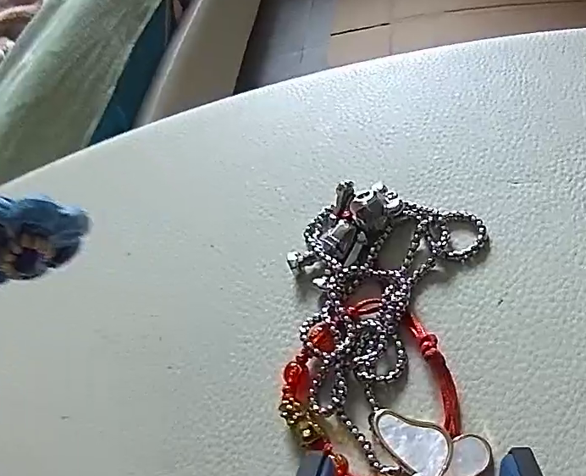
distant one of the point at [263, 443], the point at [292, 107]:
The point at [292, 107]
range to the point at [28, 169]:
16 inches
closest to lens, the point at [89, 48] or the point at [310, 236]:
The point at [310, 236]
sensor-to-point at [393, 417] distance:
5 inches
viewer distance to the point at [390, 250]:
6 inches
